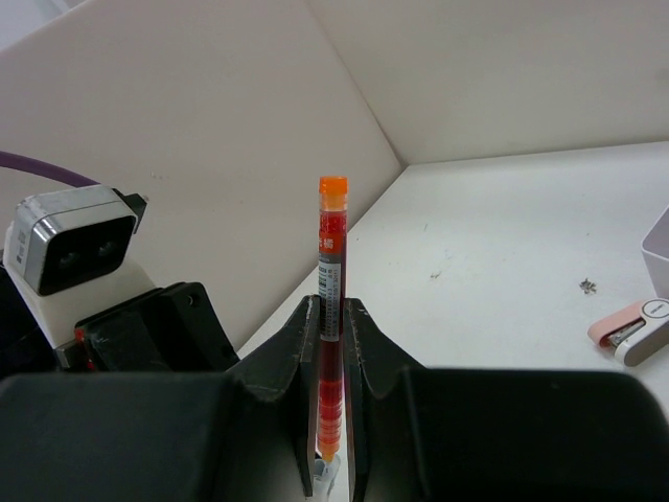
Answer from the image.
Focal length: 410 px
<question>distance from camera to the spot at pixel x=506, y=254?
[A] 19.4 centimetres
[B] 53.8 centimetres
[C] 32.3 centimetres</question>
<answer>B</answer>
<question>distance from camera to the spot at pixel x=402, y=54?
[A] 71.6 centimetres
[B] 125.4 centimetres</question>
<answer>A</answer>
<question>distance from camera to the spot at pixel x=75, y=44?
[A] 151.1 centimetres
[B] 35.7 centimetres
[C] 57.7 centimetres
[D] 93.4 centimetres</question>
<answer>C</answer>
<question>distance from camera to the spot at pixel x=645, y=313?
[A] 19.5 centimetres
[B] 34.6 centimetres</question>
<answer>B</answer>
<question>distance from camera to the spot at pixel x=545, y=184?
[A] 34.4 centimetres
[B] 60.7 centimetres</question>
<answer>B</answer>
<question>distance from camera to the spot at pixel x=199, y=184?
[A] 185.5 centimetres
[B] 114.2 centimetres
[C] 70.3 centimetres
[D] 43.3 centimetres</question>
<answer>C</answer>
